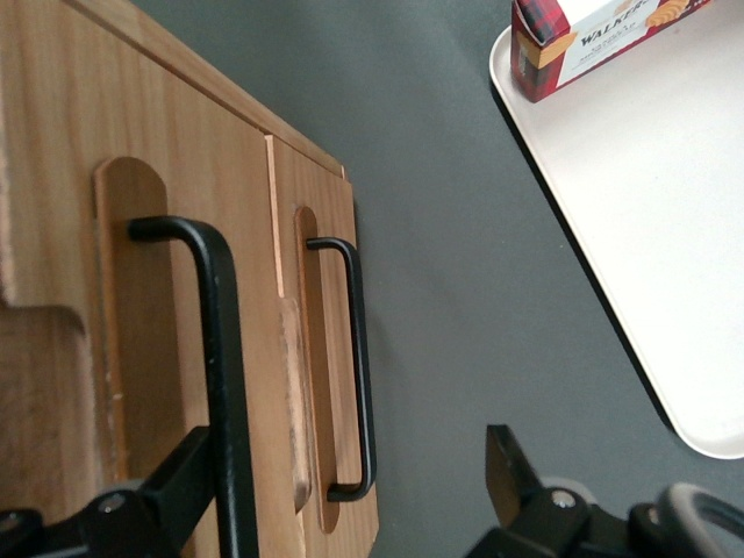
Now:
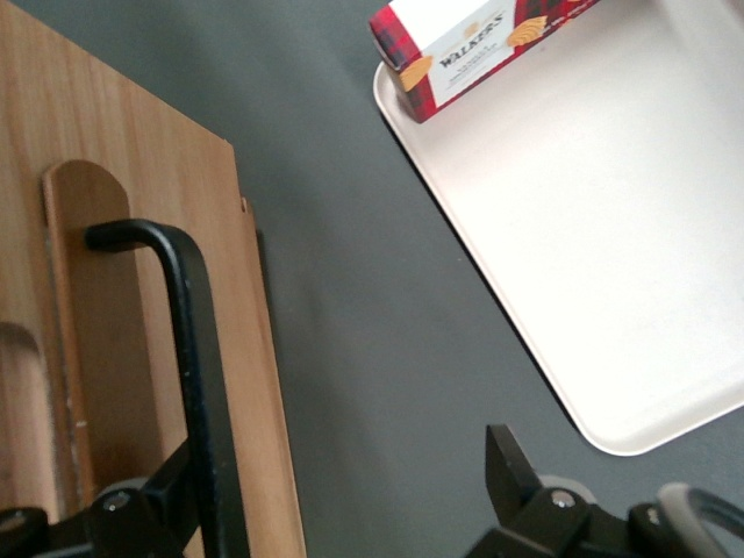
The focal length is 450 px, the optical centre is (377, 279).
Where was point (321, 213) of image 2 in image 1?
[420, 188]
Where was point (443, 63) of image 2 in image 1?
[584, 40]
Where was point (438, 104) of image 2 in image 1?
[559, 83]
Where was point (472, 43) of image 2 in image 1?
[617, 21]
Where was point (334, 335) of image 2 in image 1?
[423, 312]
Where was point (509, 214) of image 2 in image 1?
[620, 204]
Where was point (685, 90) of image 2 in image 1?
out of view
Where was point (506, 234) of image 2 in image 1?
[614, 224]
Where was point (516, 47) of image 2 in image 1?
[651, 27]
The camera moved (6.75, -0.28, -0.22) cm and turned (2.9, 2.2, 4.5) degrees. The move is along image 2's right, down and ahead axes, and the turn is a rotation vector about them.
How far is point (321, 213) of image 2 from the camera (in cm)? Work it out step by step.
In image 1: (420, 188)
Lens distortion: small
With the camera's turn undone = (420, 188) rotated by (-2.9, -2.2, -4.5) degrees = (396, 209)
Shift in x = 396 - 321 = 75 px
Pixels from centre = 396 - 377 = 19 px
Depth = (focal length · move right - pixels from centre · move ahead) / shift = (450 · 6.75 - 19 · (-0.22)) / 75 = (3037.5 - (-4.18)) / 75 = 3041.68 / 75 = 40.6 cm
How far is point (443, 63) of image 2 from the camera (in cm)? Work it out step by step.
In image 1: (584, 40)
Lens distortion: small
With the camera's turn undone = (584, 40) rotated by (-2.9, -2.2, -4.5) degrees = (541, 58)
Shift in x = 541 - 443 = 98 px
Pixels from centre = 541 - 377 = 164 px
Depth = (focal length · move right - pixels from centre · move ahead) / shift = (450 · 6.75 - 164 · (-0.22)) / 98 = (3037.5 - (-36.08)) / 98 = 3073.58 / 98 = 31.4 cm
